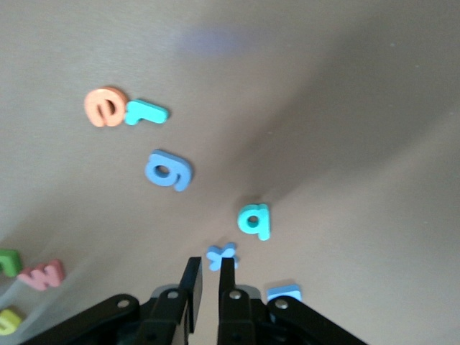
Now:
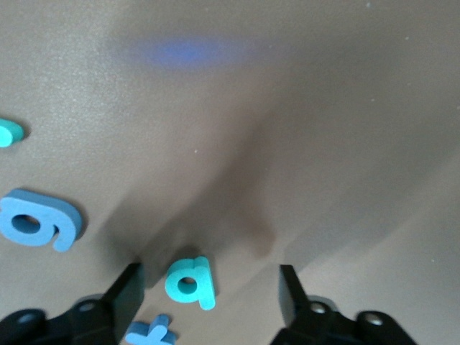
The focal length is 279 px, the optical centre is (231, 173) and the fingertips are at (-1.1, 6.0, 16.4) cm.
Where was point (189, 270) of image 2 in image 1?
[255, 211]
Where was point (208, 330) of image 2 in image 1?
[260, 257]
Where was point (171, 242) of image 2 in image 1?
[245, 191]
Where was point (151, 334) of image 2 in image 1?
[223, 254]
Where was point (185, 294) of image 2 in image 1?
[250, 227]
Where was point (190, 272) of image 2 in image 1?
[256, 212]
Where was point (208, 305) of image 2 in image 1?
[264, 237]
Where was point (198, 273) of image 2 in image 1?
[260, 213]
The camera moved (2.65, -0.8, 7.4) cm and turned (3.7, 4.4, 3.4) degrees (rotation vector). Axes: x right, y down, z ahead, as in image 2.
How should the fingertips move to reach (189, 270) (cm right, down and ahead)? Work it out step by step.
Match in image 1: (255, 211)
Lens distortion: small
Without the rotation = (255, 211) rotated by (-3.7, -4.4, -3.4) degrees = (236, 228)
Shift in x = 236 - 189 = 47 px
Pixels from centre = 236 - 231 = 5 px
Depth = (focal length * move right - pixels from centre * move ahead) / shift = (279 * 2.65 - 5 * 7.4) / 47 = (739.35 - 37) / 47 = 702.35 / 47 = 14.9 cm
Right of the camera = (x - centre x) * depth / focal length = (189 - 231) * 14.9 / 279 = -2.2 cm
Down from the camera = (y - centre y) * depth / focal length = (270 - 173) * 14.9 / 279 = 5.2 cm
Offset = (right, down, depth) - fingertips = (-2.2, 5.2, 14.9) - (-1.1, 6.0, 16.4) = (-1.1, -0.8, -1.5) cm
Between the fingers? yes
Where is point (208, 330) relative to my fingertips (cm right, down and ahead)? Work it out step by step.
Match in image 1: (260, 257)
Lens distortion: small
Without the rotation = (260, 257) rotated by (-3.7, -4.4, -3.4) degrees = (244, 275)
Shift in y = 275 - 330 = -55 px
Pixels from centre = 275 - 173 = 102 px
Depth = (focal length * move down - pixels from centre * move ahead) / shift = (279 * (-0.8) - 102 * 7.4) / (-55) = (-223.2 - 754.8) / (-55) = -978 / (-55) = 17.8 cm
Right of the camera = (x - centre x) * depth / focal length = (208 - 231) * 17.8 / 279 = -1.5 cm
Down from the camera = (y - centre y) * depth / focal length = (330 - 173) * 17.8 / 279 = 10.0 cm
Offset = (right, down, depth) - fingertips = (-1.5, 10.0, 17.8) - (-1.1, 6.0, 16.4) = (-0.4, 4.0, 1.4) cm
Between the fingers? no
